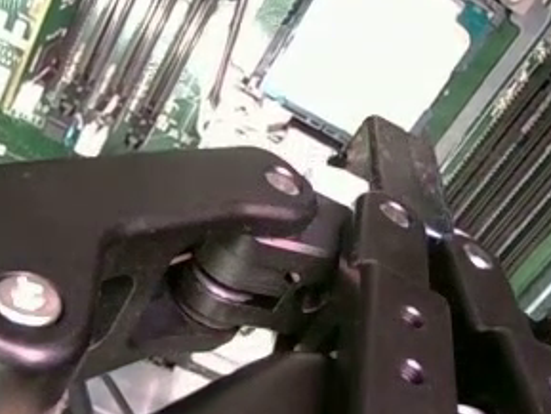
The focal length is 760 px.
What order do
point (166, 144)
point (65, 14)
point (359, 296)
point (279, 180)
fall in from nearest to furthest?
point (359, 296) < point (279, 180) < point (65, 14) < point (166, 144)

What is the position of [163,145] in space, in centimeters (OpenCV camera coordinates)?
(-3.5, -1.9, 24.2)

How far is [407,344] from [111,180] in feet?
0.141

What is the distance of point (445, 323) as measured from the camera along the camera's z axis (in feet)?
0.323

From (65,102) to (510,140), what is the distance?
0.435 ft

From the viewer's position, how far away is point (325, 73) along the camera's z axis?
0.707 feet

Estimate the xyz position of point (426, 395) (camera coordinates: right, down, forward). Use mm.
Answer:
(16, 21, 81)

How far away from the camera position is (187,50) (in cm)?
22.3

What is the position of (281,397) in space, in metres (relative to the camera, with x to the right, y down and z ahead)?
(0.001, 0.021, 0.082)

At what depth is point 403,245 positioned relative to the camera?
117 millimetres

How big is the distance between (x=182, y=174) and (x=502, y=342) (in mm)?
51

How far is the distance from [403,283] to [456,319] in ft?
0.053

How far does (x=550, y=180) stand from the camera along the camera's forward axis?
0.232 m

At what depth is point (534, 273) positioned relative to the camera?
0.819ft

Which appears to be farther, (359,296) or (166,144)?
(166,144)

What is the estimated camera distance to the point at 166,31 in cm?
22.0

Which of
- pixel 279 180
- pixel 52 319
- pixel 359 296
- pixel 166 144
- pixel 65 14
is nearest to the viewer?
pixel 52 319

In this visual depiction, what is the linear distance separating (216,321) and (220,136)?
0.125 metres

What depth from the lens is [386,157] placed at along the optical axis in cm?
15.4

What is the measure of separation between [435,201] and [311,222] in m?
0.035

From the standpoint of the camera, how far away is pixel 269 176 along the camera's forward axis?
0.390 feet

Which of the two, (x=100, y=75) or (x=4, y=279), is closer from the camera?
(x=4, y=279)

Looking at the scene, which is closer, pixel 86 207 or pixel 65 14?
pixel 86 207
